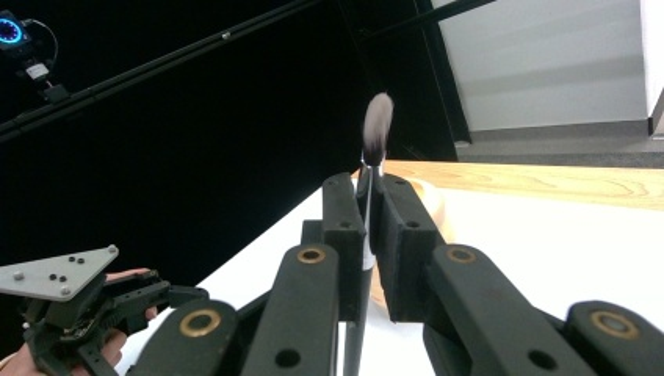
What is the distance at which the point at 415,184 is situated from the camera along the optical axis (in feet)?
1.068

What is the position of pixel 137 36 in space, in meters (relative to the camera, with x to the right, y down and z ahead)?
(-0.580, -0.450, 1.008)

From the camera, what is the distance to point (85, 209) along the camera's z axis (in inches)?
39.69

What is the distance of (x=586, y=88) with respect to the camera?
1.473 meters

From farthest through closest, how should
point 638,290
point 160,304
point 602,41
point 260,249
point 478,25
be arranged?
1. point 478,25
2. point 602,41
3. point 260,249
4. point 160,304
5. point 638,290

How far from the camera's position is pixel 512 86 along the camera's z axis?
1.670 meters

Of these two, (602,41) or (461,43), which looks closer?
(602,41)

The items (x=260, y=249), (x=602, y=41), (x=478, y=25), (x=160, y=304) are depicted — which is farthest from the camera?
(x=478, y=25)

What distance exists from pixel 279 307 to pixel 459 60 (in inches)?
76.77

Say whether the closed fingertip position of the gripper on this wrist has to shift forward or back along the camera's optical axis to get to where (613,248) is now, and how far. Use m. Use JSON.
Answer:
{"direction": "forward", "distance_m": 0.173}

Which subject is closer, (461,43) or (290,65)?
(290,65)

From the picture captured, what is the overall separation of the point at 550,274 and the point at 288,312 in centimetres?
31.0

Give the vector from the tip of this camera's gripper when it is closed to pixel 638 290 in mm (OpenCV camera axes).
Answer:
(216, 69, 136)

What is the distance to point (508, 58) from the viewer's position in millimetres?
1601

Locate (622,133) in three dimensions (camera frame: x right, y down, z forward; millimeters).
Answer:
(1272, -234, 1476)

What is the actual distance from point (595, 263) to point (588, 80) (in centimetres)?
155.2

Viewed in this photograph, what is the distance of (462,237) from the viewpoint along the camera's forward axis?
14.79 inches

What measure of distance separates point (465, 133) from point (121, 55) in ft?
5.626

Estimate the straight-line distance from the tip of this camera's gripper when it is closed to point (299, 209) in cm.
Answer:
51.0

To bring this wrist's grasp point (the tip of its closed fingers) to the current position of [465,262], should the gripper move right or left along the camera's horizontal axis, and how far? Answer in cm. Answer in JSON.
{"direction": "right", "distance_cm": 1.8}

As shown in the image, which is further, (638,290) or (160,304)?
(160,304)

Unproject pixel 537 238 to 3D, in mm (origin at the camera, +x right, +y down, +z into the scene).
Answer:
(200, 50, 327)

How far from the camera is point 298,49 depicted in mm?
1364

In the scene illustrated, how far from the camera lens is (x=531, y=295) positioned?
11.05 inches

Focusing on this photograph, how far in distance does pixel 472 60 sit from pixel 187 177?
1461mm

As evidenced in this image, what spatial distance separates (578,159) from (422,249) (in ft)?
5.871

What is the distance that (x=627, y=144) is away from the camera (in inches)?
56.79
